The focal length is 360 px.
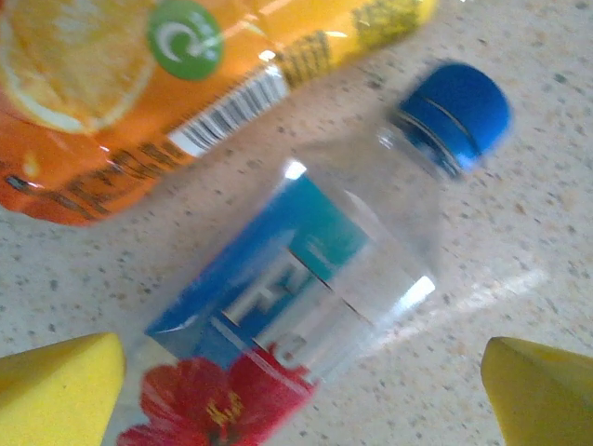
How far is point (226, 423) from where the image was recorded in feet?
0.306

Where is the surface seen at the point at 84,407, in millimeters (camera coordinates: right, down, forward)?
(-47, 41, 79)

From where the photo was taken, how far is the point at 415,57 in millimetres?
135

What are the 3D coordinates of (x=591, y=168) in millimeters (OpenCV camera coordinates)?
(120, -22, 145)

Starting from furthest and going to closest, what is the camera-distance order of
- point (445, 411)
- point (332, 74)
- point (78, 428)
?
1. point (445, 411)
2. point (332, 74)
3. point (78, 428)

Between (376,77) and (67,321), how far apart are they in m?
0.158

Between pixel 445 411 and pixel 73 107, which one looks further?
pixel 445 411

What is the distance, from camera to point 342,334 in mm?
94

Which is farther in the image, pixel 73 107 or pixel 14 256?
pixel 14 256

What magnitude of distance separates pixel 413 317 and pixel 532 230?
0.061 m

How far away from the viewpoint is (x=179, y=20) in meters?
0.077

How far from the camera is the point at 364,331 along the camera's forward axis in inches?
3.75

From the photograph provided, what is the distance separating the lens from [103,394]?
8.6 cm

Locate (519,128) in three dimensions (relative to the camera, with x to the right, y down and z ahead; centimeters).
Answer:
(8.8, -3.7, 14.1)

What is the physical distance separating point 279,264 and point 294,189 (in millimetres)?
20

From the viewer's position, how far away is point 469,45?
0.444 ft

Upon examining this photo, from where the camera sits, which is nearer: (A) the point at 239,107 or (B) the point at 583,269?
(A) the point at 239,107

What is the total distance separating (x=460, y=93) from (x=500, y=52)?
0.184ft

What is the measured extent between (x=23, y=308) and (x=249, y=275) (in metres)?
0.117

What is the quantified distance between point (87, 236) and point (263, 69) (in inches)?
4.01

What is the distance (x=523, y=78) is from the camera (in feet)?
0.453

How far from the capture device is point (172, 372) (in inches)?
3.67

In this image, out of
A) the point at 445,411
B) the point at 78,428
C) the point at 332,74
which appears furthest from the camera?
the point at 445,411
